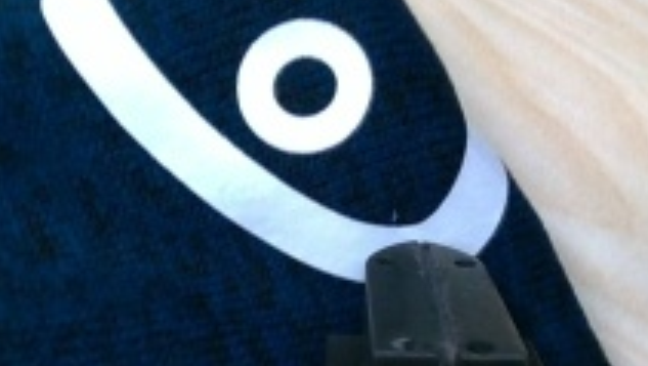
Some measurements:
1. Between pixel (10, 53) and pixel (499, 355), which is nearer the lens?
Pixel (499, 355)
2. Between pixel (499, 355) and pixel (643, 186), how far is it in centimeters?
~7.9cm
3. the depth at pixel (373, 143) in centimeters?
~11.9cm
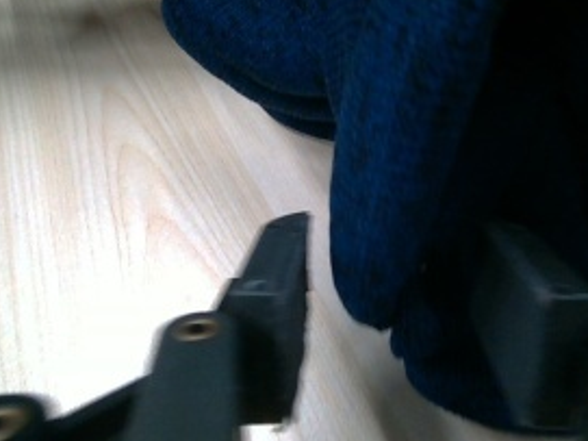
4. Between pixel (291, 331) and pixel (465, 374), which is nearer the lens?
Pixel (291, 331)
5. Between pixel (352, 350) and pixel (465, 374), how far is it in centimeters?
~3.6cm
6. the depth at pixel (352, 350) in centimeters?
~13.1cm
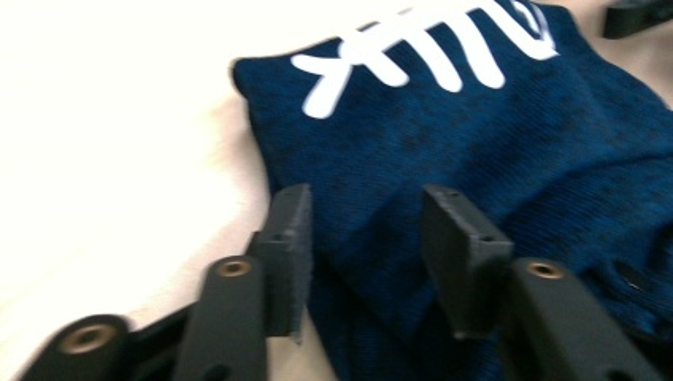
7. Between pixel (343, 353) and pixel (281, 26), which is nearer the lens?
Pixel (343, 353)
8. Between pixel (343, 353) and pixel (96, 86), how far is it in centimeters?
~16.2cm
9. the depth at pixel (230, 53) in centimeters?
~18.3cm
